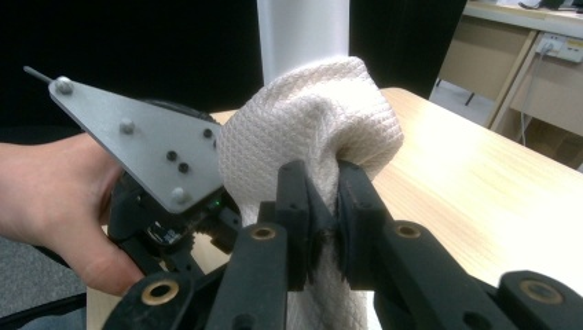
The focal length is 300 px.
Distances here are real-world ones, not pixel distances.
Pixel (81, 270) and pixel (348, 116) are 5.6 inches apart.
The real-world distance between pixel (74, 167) and pixel (183, 73) is approximately 28.7 inches.
As the crow flies, pixel (154, 186) to pixel (498, 39) is 69.8 inches.
Of pixel (154, 186) and pixel (183, 73), the shallower in depth is pixel (154, 186).
Compared with pixel (81, 270), pixel (431, 41) is farther from the lens by 44.9 inches.
Pixel (74, 167) and pixel (498, 39) differ in depth, and the closer of them is pixel (74, 167).
From the lens, pixel (348, 116) is about 3.5 inches away.
